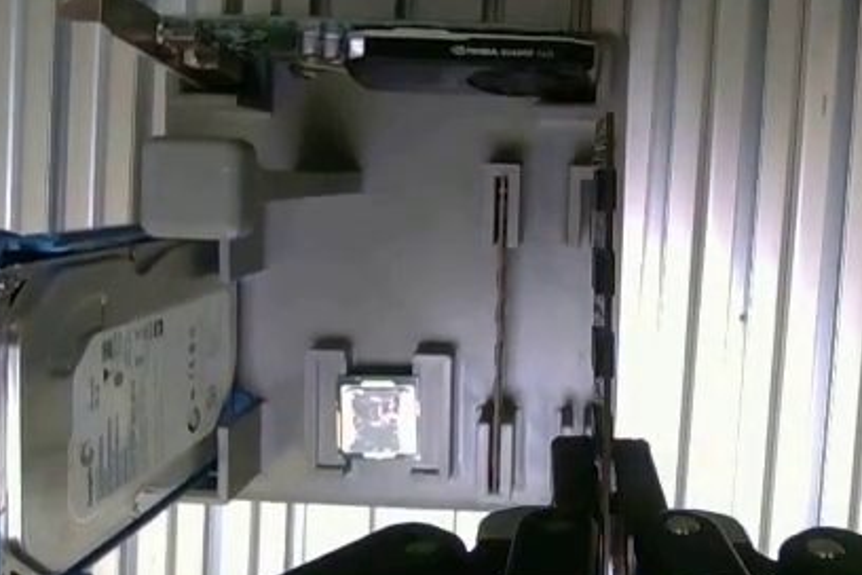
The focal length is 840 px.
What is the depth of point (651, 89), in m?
0.371
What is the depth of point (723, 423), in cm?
38.0
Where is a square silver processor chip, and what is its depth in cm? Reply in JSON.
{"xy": [379, 409], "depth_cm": 36.6}
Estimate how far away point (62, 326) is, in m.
0.253
